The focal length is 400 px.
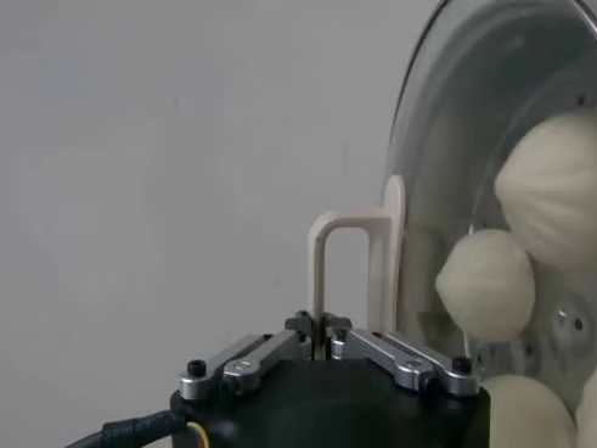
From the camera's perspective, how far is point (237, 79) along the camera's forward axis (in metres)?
0.493

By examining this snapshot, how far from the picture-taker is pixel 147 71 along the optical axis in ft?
1.610

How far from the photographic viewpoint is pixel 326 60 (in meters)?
0.492

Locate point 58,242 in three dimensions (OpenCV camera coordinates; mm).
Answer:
(-332, 26, 546)

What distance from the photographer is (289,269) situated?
1.790ft

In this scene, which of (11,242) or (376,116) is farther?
(11,242)

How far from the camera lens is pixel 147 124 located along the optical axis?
50.2 centimetres

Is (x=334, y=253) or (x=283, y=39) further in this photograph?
(x=334, y=253)

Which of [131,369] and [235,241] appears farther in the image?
[131,369]

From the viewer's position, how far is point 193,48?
0.486 metres

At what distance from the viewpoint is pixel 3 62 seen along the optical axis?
0.498 meters

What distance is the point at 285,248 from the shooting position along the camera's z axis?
54.0 centimetres

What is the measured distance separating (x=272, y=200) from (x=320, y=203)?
0.063 m

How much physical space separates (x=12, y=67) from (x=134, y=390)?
0.467 metres

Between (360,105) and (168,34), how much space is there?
250 mm

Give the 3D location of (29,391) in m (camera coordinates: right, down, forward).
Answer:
(-0.406, 0.252, 0.591)

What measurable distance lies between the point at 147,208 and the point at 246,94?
19.5 cm
